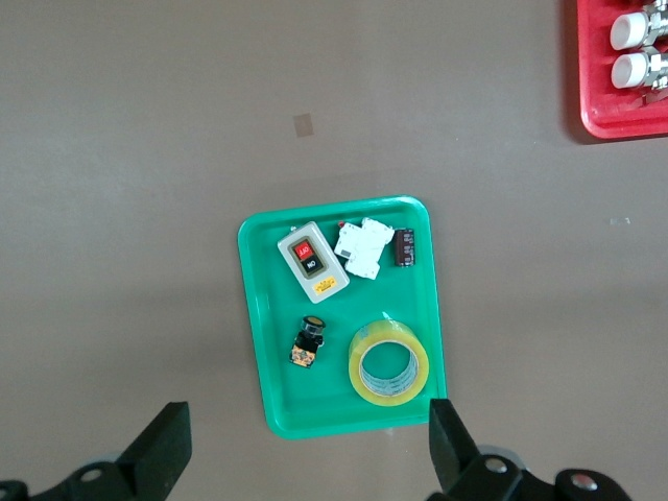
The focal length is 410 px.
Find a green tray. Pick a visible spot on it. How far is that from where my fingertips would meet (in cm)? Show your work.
Where the fingertips would meet: pixel (311, 407), depth ≈ 16.4 cm
Green tray: pixel (309, 402), depth ≈ 60.5 cm
Ahead = object depth - fingertip depth = 60.5 - 16.4 = 44.1 cm
Right of the fingertips ≈ -3.1 cm
Down from the fingertips ≈ 15.8 cm
Total distance = √(ahead² + right² + down²) = √(44.1² + (-3.1)² + 15.8²) = 46.9 cm
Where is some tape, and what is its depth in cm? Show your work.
Location: (390, 391)
Edges: (388, 319), (388, 405)
Size in the image = 405 - 319 = 86 px
True size ≈ 11.7 cm
Distance from the camera = focal length × true size / size in the image = 410 × 11.7 / 86 = 55.8 cm
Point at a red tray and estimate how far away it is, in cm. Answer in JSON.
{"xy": [613, 114], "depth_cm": 55.9}
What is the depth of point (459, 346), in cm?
60.1
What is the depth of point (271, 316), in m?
0.582
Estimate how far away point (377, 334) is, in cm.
54.7
